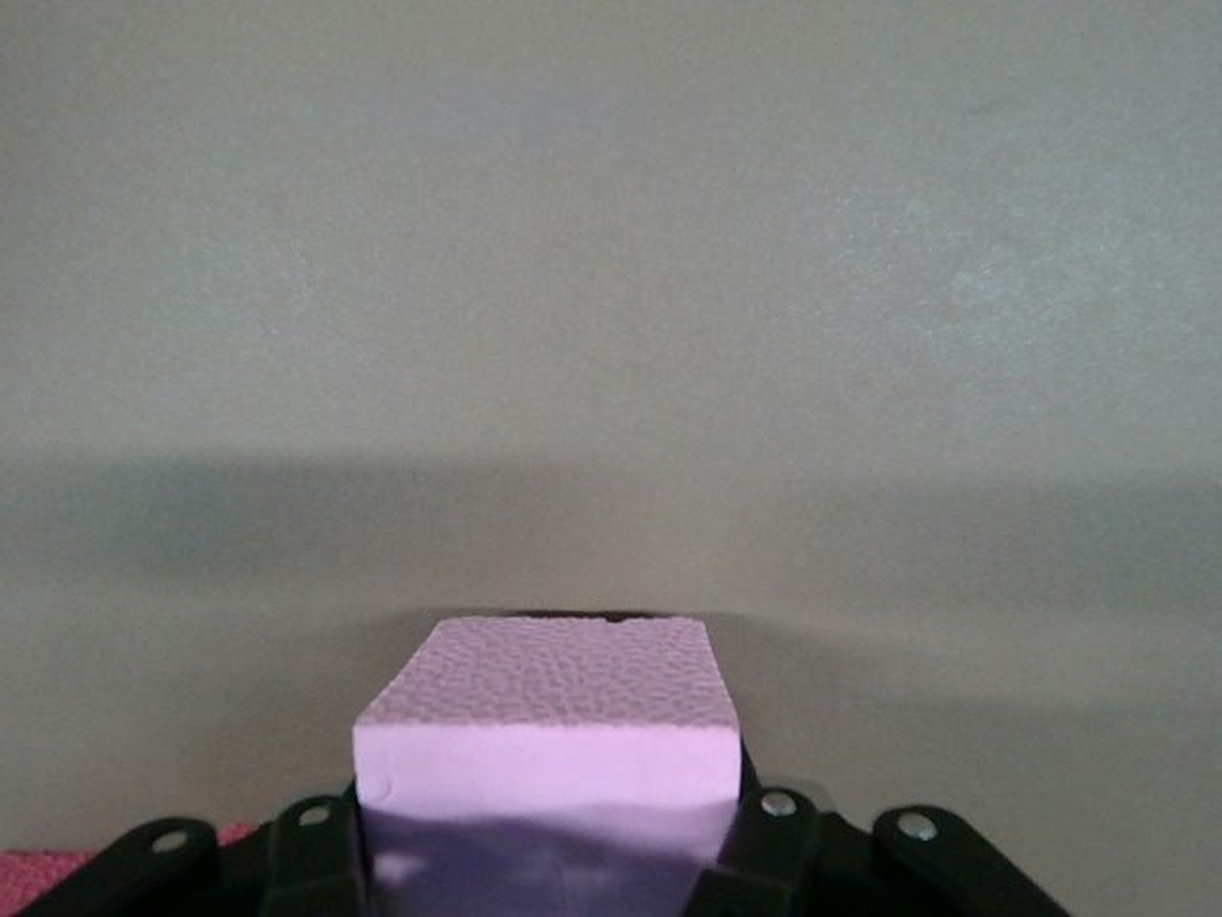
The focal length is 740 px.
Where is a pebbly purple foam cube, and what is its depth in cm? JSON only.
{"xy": [548, 763], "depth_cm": 11.5}
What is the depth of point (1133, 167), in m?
0.171
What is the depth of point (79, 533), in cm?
19.3
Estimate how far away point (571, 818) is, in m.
0.117
